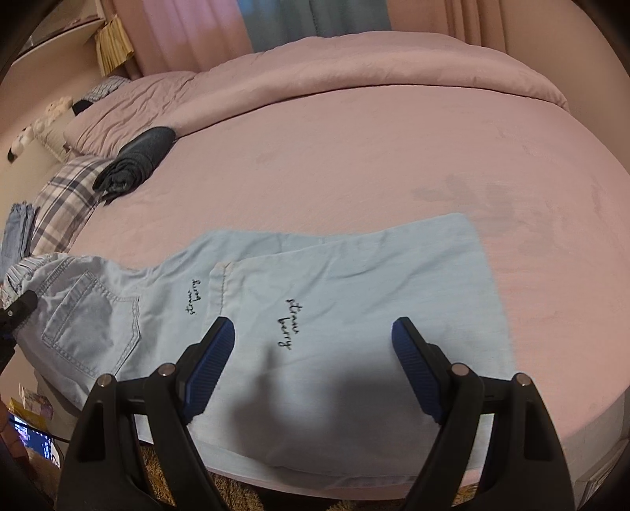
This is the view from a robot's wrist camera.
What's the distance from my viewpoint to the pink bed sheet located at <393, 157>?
About 26.6 cm.
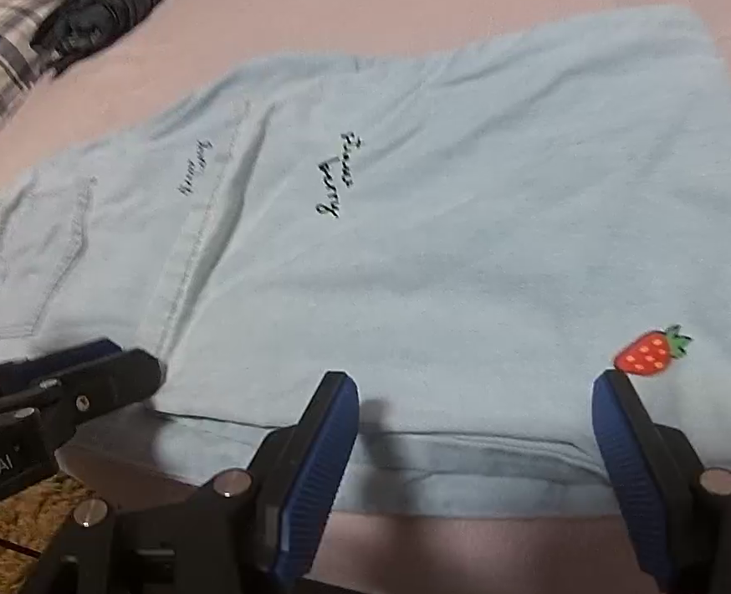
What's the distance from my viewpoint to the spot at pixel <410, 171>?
About 18.1 cm.
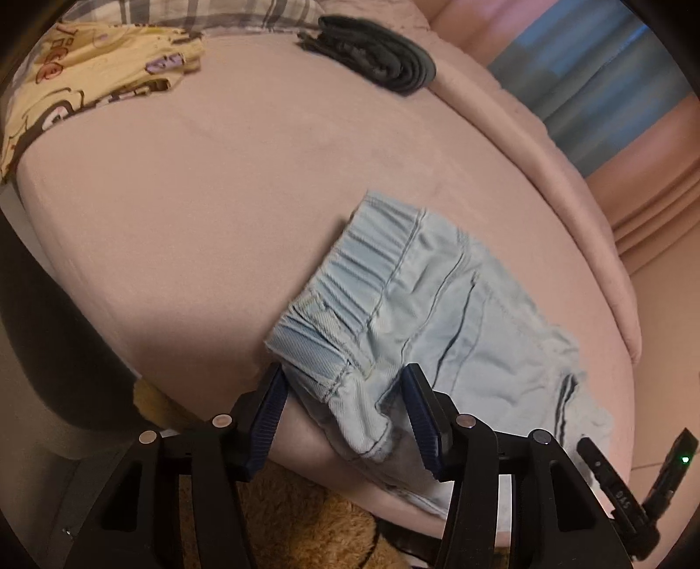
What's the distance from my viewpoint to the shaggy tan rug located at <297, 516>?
About 10.1 cm.
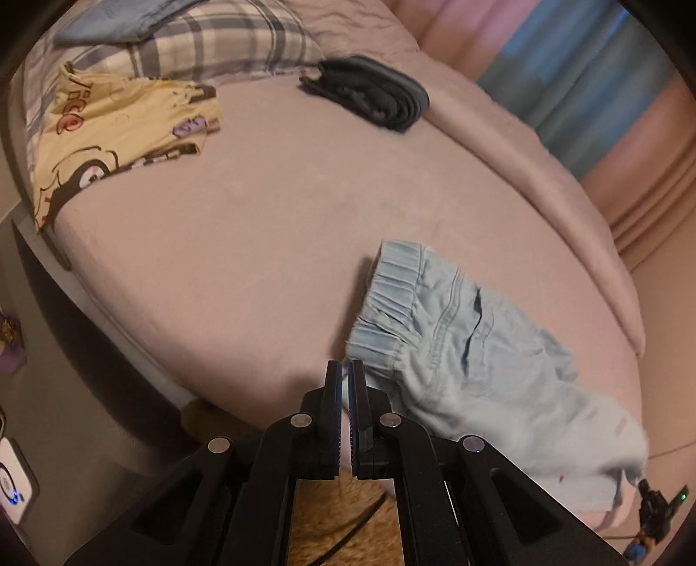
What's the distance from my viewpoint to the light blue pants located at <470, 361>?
About 16.1 cm.
